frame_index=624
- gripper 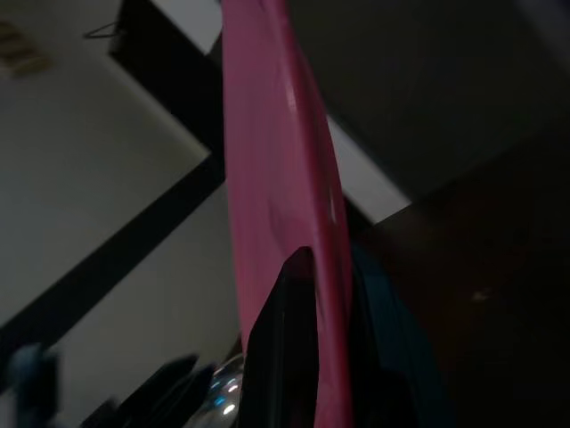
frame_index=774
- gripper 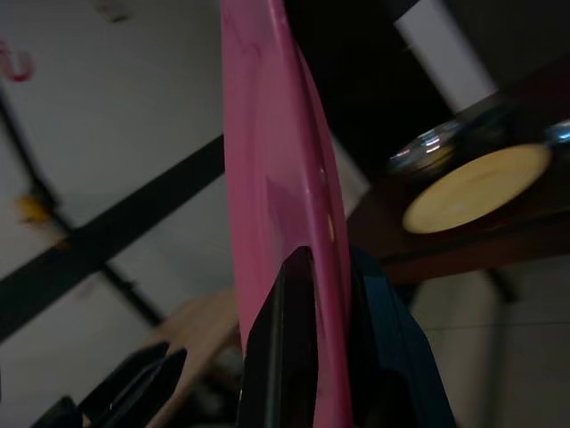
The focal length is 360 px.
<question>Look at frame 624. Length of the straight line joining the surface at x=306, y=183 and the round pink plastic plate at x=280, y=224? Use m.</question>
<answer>0.061</answer>
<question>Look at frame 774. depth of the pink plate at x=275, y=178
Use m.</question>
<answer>0.144</answer>
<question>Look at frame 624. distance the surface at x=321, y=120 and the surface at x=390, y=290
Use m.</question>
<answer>0.041</answer>
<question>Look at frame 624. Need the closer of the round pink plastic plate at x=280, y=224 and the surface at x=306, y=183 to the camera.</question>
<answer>surface at x=306, y=183</answer>
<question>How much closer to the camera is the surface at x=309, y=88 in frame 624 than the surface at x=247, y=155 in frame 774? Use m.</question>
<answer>0.104</answer>
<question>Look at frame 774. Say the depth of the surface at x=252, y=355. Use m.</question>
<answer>0.069</answer>
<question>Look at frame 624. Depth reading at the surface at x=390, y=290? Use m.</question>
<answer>0.079</answer>
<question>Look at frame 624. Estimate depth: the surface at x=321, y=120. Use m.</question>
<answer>0.082</answer>
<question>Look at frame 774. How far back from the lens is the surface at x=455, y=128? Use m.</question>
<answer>0.703</answer>
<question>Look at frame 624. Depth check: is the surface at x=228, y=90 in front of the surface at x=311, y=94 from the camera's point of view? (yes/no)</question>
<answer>No.</answer>
